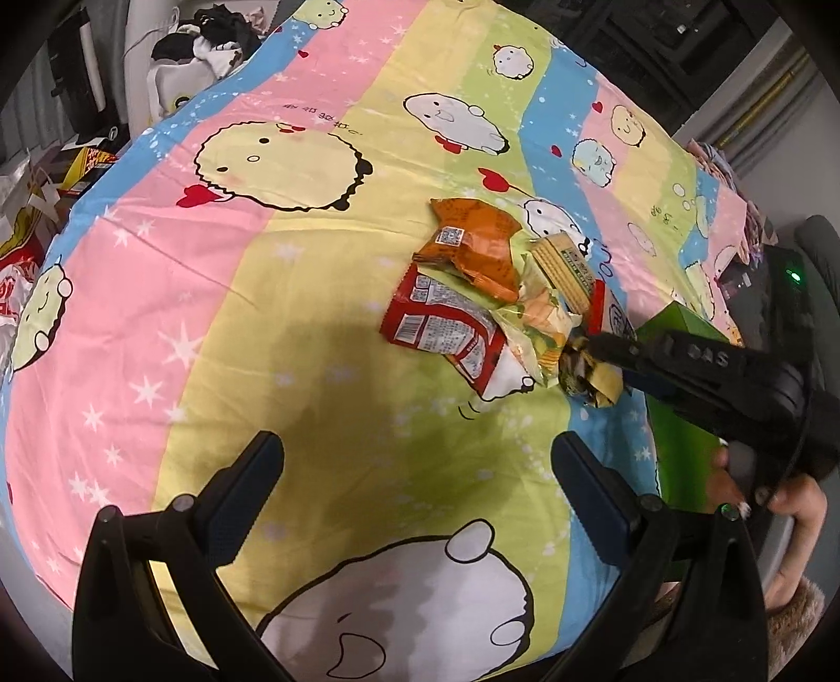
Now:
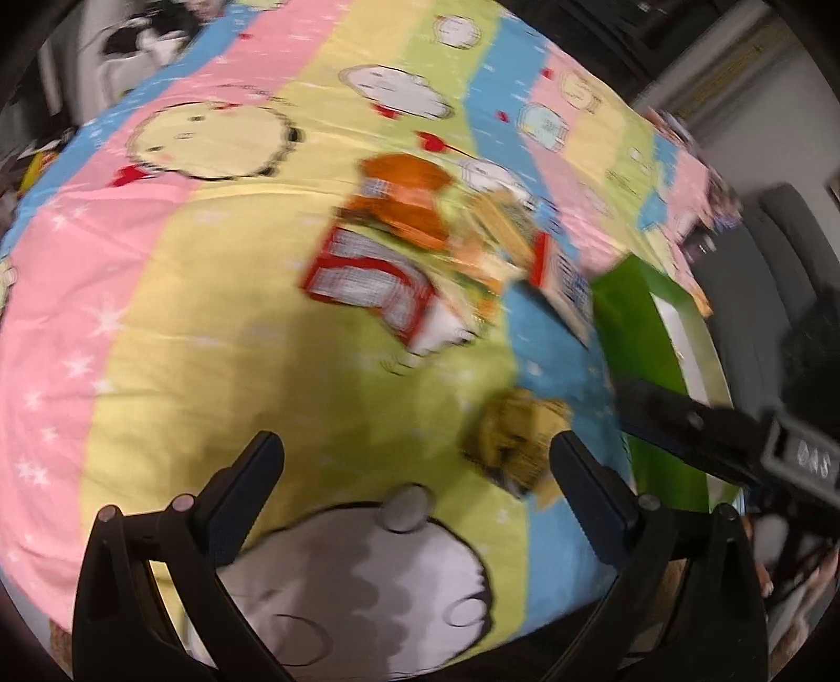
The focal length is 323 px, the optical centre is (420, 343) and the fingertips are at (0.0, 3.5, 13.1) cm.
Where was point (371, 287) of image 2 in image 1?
[448, 336]
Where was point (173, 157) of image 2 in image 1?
[242, 180]
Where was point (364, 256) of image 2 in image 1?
[442, 304]
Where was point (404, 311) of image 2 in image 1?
[477, 360]
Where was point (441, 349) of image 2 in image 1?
[507, 395]
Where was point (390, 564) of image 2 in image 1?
[450, 590]
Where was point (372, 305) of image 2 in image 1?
[449, 353]
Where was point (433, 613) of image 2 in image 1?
[480, 634]
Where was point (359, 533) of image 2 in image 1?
[428, 563]
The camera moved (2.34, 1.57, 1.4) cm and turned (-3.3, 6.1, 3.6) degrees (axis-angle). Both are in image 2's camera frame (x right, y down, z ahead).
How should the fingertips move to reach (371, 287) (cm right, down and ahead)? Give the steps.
Same point in image 1: (448, 336)
Lens distortion: small
Without the rotation = (448, 336) rotated by (3.3, -6.1, -3.6) degrees = (413, 317)
Parallax in x = 413 - 371 = 42 px
Pixels from centre = 413 - 420 = -7 px
Depth = (focal length * move right - pixels from centre * move ahead) / parallax = (323 * 2.34 - (-7) * 1.4) / 42 = (755.82 - (-9.8)) / 42 = 765.62 / 42 = 18.2 cm
Right of the camera = (x - centre x) * depth / focal length = (371 - 420) * 18.2 / 323 = -2.8 cm
Down from the camera = (y - centre y) * depth / focal length = (287 - 343) * 18.2 / 323 = -3.2 cm
Offset = (right, down, depth) - fingertips = (-2.8, -3.2, 18.2) - (0.0, 3.5, 13.1) = (-2.8, -6.7, 5.1) cm
Is that point where the fingertips would close? no
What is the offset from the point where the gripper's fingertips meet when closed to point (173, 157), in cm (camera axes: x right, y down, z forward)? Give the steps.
Same point in image 1: (242, 180)
Lens distortion: too large to triangulate
Depth by eye ≈ 15.6 cm
Right of the camera ≈ -18.5 cm
Down from the camera ≈ -13.9 cm
Offset = (right, down, depth) - fingertips = (-18.5, -13.9, 15.6) - (0.0, 3.5, 13.1) = (-18.5, -17.4, 2.5) cm
Is that point where the fingertips would close? no
